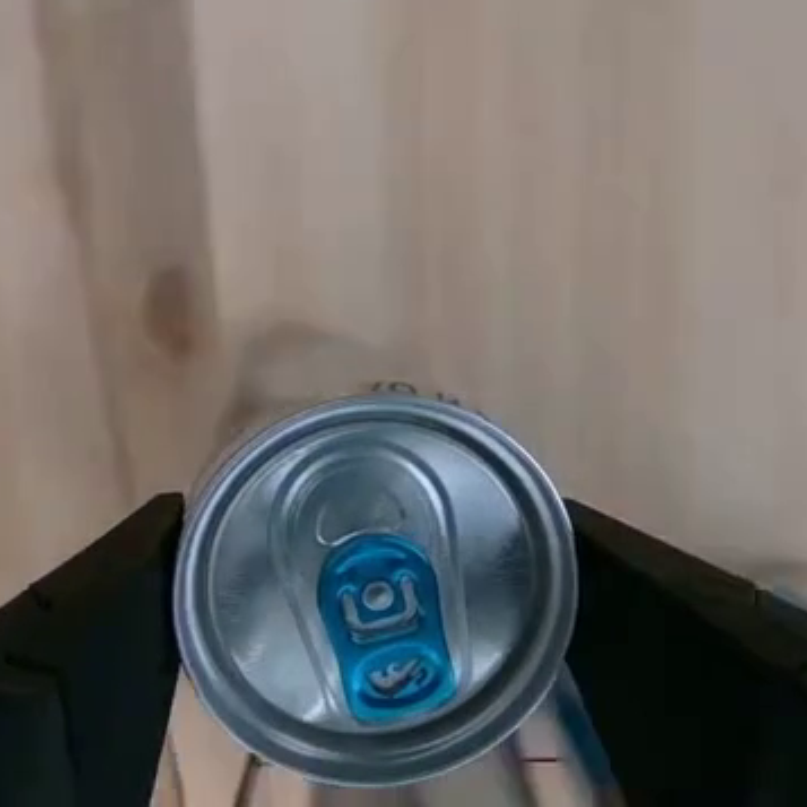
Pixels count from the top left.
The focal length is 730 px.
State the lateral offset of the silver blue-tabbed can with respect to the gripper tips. left: 0.3 centimeters
